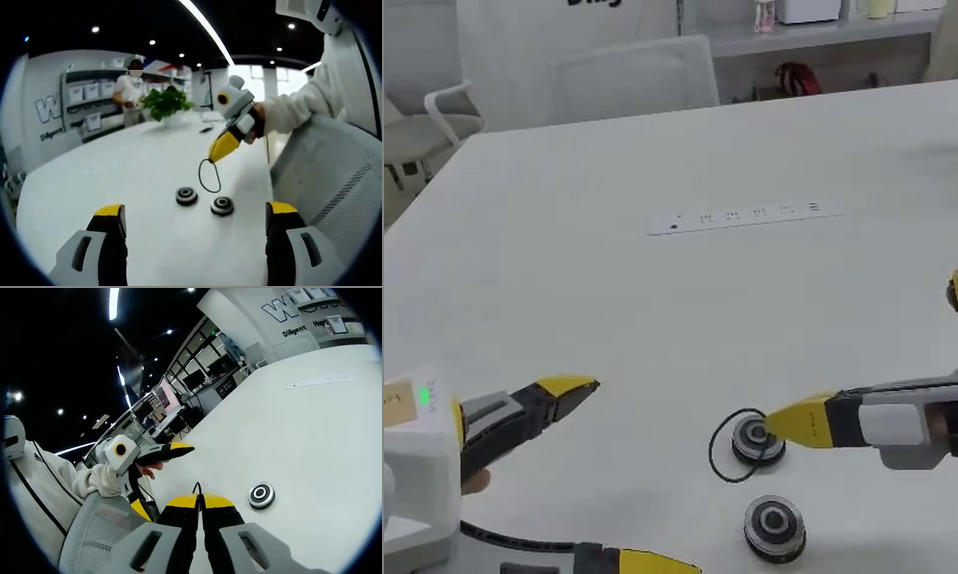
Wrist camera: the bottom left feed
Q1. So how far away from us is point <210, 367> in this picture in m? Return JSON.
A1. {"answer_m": 3.317}

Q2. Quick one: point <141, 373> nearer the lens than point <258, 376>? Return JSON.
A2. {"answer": true}

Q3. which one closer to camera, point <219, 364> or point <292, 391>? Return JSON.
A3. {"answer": "point <292, 391>"}

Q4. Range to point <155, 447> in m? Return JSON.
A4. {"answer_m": 0.263}

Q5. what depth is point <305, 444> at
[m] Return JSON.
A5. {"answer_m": 0.171}

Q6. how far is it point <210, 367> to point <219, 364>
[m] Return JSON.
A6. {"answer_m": 0.384}

